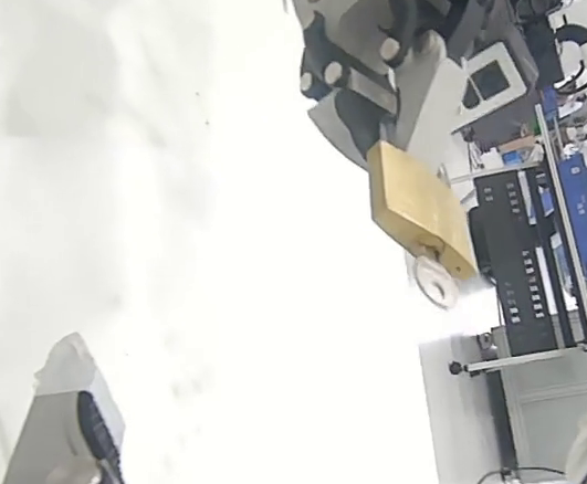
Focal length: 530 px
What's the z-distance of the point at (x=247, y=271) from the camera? approximately 40.4 cm
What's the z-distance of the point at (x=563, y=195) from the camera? approximately 272.8 cm
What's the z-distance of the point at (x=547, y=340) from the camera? approximately 271.8 cm
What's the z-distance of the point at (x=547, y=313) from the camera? approximately 278.1 cm
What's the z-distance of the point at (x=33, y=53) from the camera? approximately 31.5 cm
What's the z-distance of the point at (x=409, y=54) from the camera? approximately 20.0 cm
